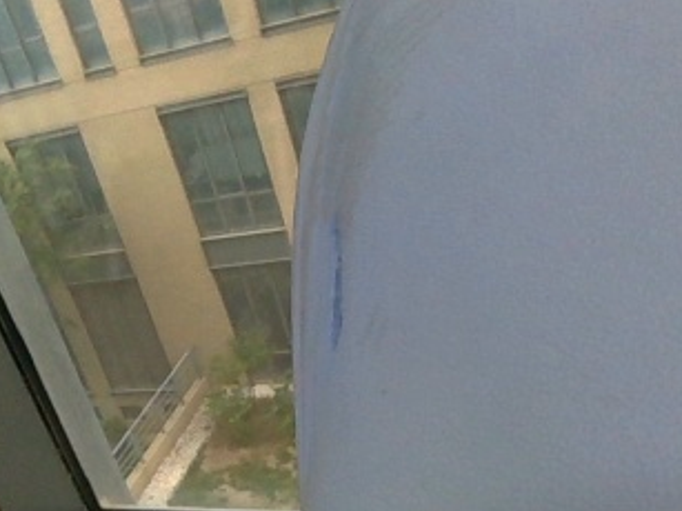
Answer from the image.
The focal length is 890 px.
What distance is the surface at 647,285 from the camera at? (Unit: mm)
77 mm

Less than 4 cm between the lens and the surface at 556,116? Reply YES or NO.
NO

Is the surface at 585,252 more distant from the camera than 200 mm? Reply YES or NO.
NO

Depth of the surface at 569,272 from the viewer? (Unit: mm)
80 mm

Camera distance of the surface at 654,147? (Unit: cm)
8.7 cm

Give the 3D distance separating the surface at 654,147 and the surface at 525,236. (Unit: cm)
1.5 cm

